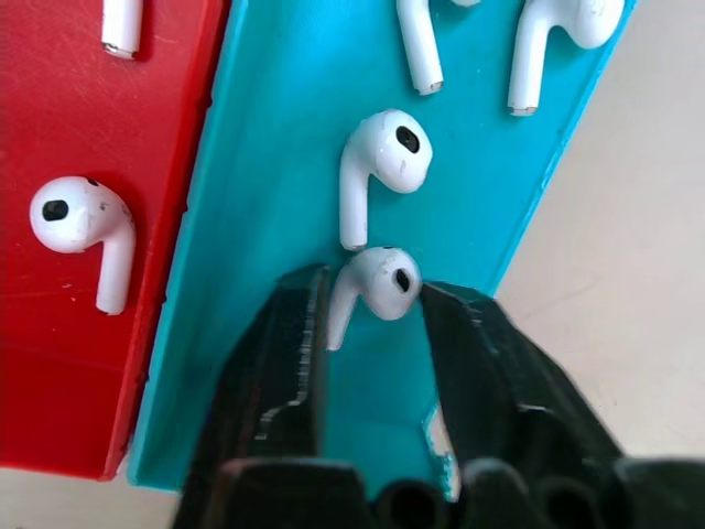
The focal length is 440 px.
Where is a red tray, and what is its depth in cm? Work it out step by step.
Location: (94, 115)
Edge pixels: (105, 478), (114, 58)
Size in the image = sqrt((114 - 105)^2 + (478 - 58)^2) = 420 px
Actual size: about 8.6 cm
Depth = focal length * actual size / size in the image = 440 * 8.6 / 420 = 9.0 cm
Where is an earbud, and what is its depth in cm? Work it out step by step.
Location: (77, 214)
Edge pixels: (48, 183), (129, 276)
Size in the image = sqrt((129 - 48)^2 + (276 - 183)^2) = 123 px
Actual size: about 2.5 cm
Depth = focal length * actual size / size in the image = 440 * 2.5 / 123 = 8.9 cm
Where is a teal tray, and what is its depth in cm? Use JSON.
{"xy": [310, 66], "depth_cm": 8.9}
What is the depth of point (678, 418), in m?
0.142
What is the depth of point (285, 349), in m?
0.066
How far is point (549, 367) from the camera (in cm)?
6.8
